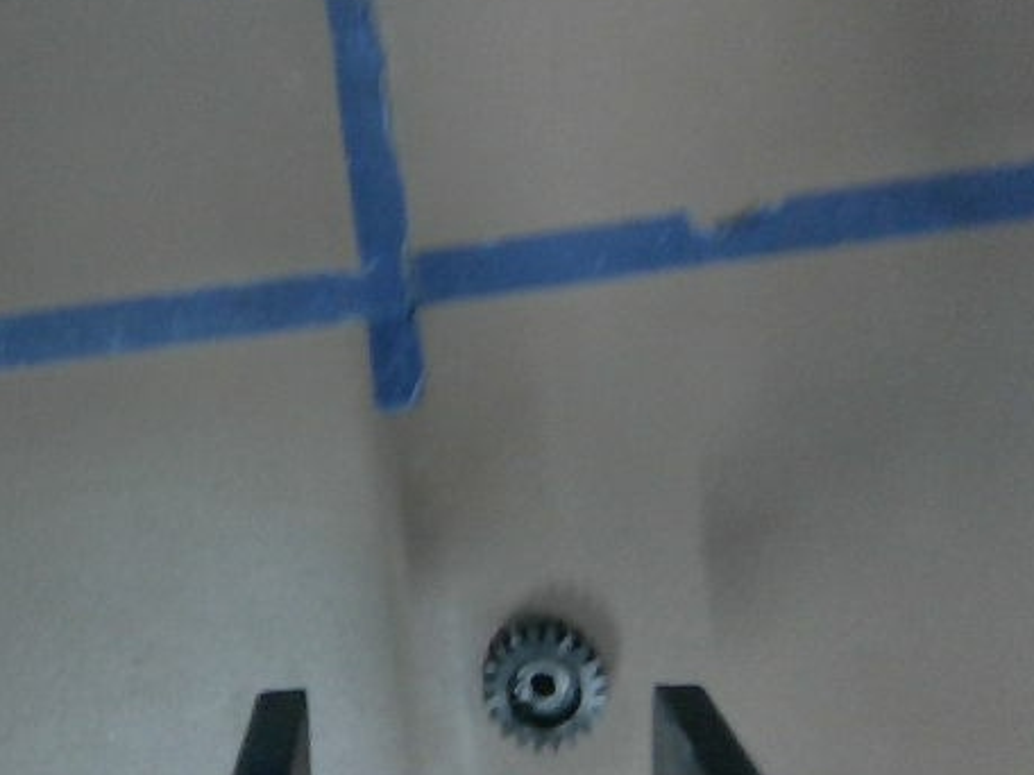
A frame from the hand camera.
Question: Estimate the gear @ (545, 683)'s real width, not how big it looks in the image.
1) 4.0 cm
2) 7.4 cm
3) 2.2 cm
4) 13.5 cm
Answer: 3)

